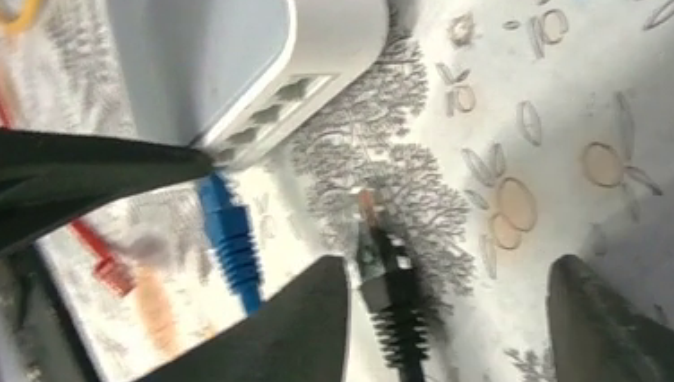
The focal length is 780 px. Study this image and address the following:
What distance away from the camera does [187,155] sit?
195 millimetres

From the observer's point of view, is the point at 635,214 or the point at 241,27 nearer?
the point at 635,214

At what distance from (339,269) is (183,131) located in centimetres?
7.8

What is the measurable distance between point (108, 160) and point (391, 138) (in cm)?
6.4

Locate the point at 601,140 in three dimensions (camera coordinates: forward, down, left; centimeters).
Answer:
(13.3, -0.9, -4.7)

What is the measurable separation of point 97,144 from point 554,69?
0.346 feet

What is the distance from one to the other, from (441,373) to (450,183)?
0.051 m

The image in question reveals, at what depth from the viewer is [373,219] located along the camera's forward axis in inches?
7.60

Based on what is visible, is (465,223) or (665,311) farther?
(465,223)

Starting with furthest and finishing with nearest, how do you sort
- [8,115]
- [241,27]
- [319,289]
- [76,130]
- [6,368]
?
[6,368] > [8,115] > [76,130] > [241,27] > [319,289]

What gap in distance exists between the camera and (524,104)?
5.74 inches

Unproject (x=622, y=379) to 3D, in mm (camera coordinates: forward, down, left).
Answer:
(84, 21, -32)

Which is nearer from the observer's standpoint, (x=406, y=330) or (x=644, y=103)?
(x=644, y=103)

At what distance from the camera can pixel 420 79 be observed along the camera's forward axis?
16.9cm

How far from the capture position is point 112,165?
18.5cm

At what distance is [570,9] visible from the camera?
5.19 inches

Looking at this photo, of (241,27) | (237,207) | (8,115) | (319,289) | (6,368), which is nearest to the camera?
(319,289)

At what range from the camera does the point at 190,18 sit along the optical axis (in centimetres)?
19.0

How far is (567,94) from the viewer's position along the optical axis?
13.7cm

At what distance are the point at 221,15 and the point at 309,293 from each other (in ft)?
0.265

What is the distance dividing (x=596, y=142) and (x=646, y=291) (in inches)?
1.11

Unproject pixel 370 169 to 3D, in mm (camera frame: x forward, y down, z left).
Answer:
(193, -5, -9)

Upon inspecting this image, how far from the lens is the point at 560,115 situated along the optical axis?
13.9cm
